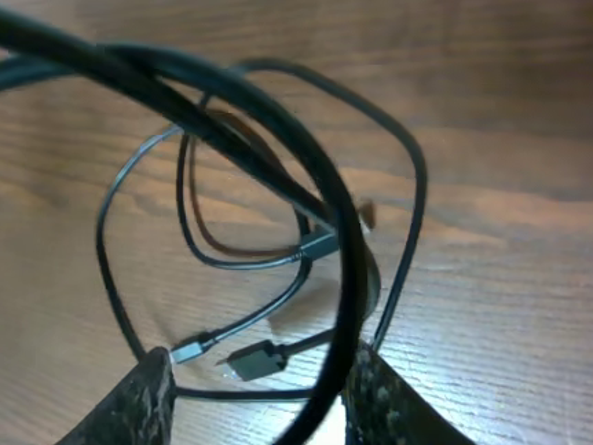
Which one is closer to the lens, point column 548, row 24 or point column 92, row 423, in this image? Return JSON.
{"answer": "point column 92, row 423"}
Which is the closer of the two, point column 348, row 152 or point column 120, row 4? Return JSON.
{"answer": "point column 348, row 152"}
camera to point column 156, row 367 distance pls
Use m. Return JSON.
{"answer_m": 0.079}
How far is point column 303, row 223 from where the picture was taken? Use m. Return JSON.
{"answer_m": 0.235}
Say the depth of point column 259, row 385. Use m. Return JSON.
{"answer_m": 0.245}
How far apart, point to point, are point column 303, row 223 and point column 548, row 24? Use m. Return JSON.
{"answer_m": 0.136}
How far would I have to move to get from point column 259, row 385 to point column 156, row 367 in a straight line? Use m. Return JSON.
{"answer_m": 0.177}
